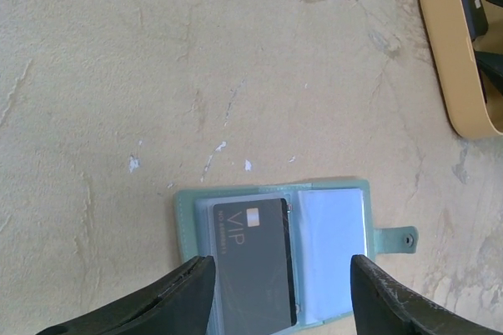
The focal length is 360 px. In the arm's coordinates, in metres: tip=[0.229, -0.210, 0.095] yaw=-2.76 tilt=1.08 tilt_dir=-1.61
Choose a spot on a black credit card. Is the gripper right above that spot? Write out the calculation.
Black credit card: pixel (251, 227)
Spot straight below the gripper: (200, 256)
Gap right in the picture ≈ 0.026 m
Gap up in the picture ≈ 0.019 m
Picture right, in the arm's axes = (cos(yaw), sin(yaw)) = (cos(-2.76), sin(-2.76)) = (-0.928, -0.372)
Picture up, in the arm's axes = (-sin(yaw), cos(yaw)) = (0.372, -0.928)
Move = gap right × picture right + gap up × picture up = 0.026 × (-0.928, -0.372) + 0.019 × (0.372, -0.928) = (-0.017, -0.027) m
Target = tip + move = (0.229, -0.210) + (-0.017, -0.027) = (0.212, -0.237) m
Length of the move = √((-0.017)² + (-0.027)²) = 0.032 m
Lined up (within 0.02 m)? 0.032 ≥ 0.02, so no
